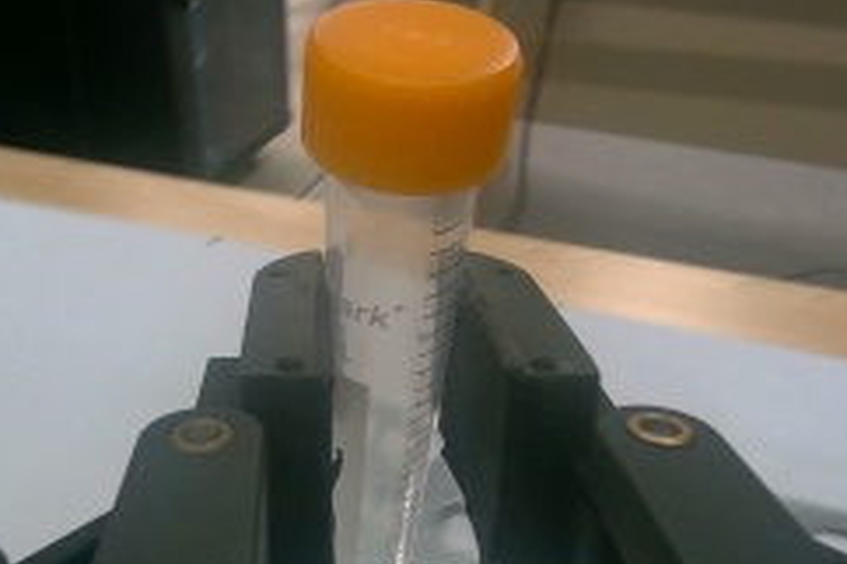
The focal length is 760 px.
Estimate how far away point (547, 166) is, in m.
2.096
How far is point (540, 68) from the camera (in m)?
1.433
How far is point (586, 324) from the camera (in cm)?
38.9
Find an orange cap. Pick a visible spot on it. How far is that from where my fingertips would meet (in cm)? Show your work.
Where the fingertips would meet: at (391, 370), depth: about 11.2 cm
Orange cap: at (411, 57), depth: about 6.6 cm
Forward = object depth - fingertip depth = 6.6 - 11.2 = -4.6 cm
Right of the fingertips: about -0.2 cm
Down from the fingertips: about -3.0 cm
Straight-line distance = sqrt(forward^2 + right^2 + down^2) = sqrt((-4.6)^2 + (-0.2)^2 + (-3.0)^2) = 5.5 cm
